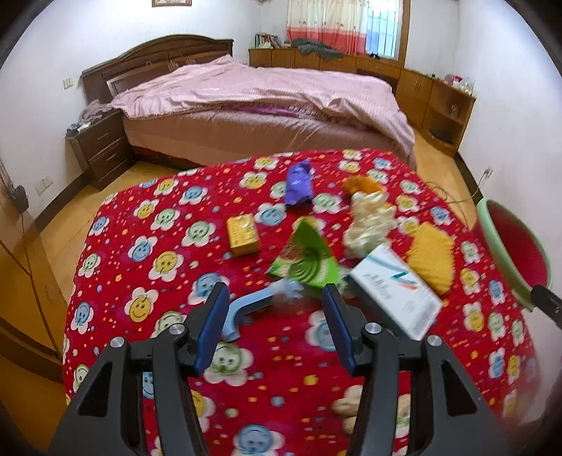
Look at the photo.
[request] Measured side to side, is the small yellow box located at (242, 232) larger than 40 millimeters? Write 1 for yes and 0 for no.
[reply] 0
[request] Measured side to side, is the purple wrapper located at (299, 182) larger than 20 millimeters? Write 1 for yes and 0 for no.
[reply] 1
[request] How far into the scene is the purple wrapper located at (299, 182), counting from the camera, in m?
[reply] The depth of the purple wrapper located at (299, 182) is 0.26 meters.
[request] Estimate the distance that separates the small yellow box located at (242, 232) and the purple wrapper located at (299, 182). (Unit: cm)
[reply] The 3D distance between the small yellow box located at (242, 232) and the purple wrapper located at (299, 182) comes to 10 centimeters.
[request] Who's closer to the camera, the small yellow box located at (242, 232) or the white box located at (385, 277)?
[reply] Looking at the small yellow box located at (242, 232) and the white box located at (385, 277), what sits nearer the lens is the white box.
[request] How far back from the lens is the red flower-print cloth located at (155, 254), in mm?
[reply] The camera sees the red flower-print cloth located at (155, 254) at a depth of 212 millimeters.
